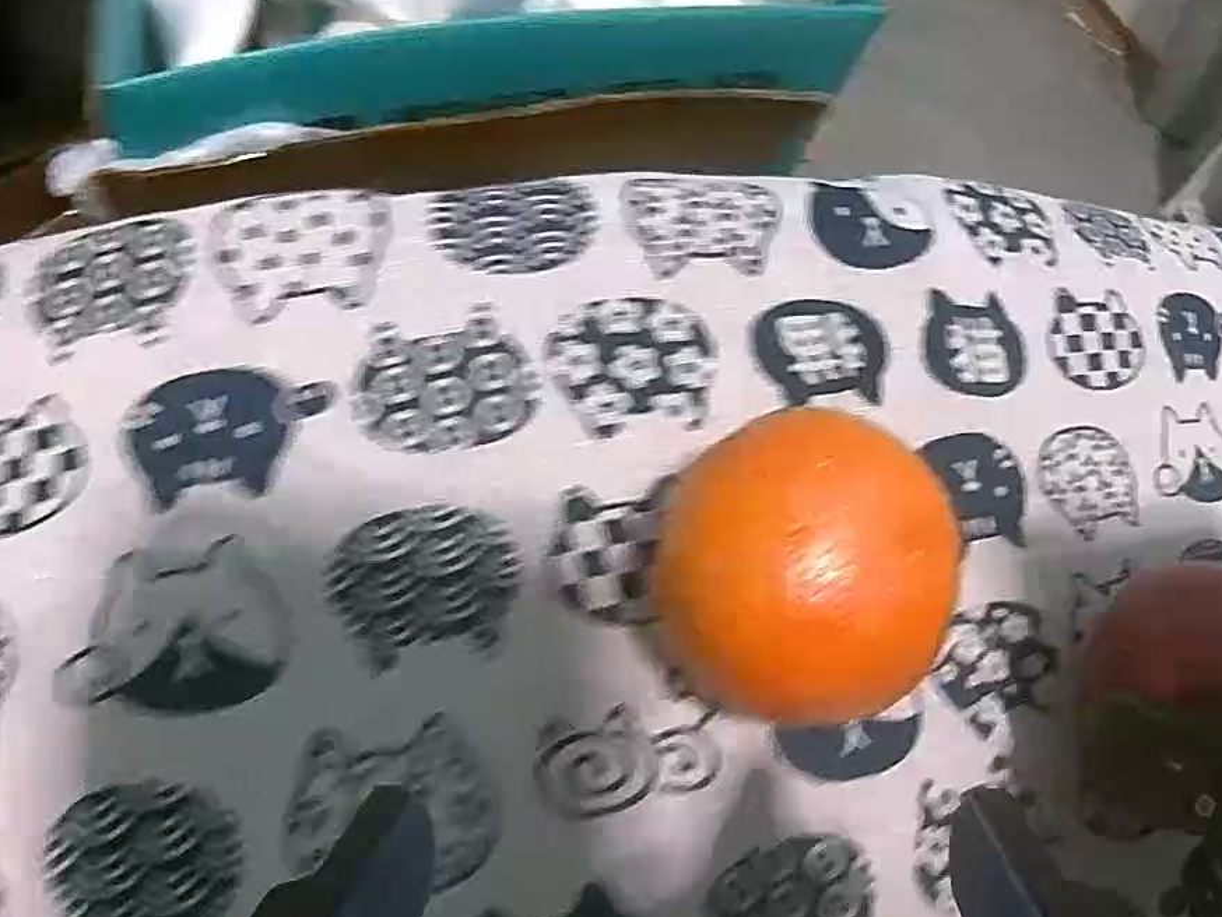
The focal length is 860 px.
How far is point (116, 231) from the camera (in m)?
0.160
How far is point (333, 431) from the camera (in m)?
0.177
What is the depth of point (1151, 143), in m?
1.098
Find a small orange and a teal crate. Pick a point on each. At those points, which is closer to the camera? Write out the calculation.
Small orange: pixel (804, 558), depth ≈ 14.8 cm
Teal crate: pixel (463, 66), depth ≈ 28.0 cm
Depths: 14.8 < 28.0
Closer: small orange
